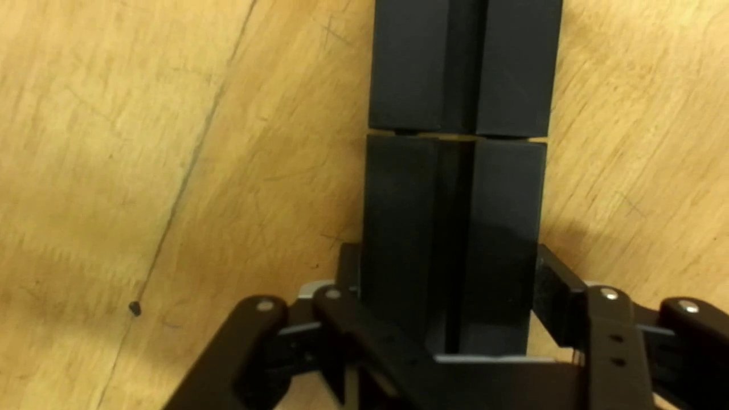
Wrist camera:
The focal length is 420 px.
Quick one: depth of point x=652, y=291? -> Along the camera's viewing axis, point x=652, y=291 is 169 millimeters out.
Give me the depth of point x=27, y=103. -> From where the picture was taken, point x=27, y=103 is about 161 millimeters away.
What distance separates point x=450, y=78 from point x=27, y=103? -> The straight-line distance between point x=450, y=78 and point x=27, y=103 is 161 millimeters.
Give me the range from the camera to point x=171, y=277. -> From the look of it, point x=171, y=277 is 170 millimeters from the camera.
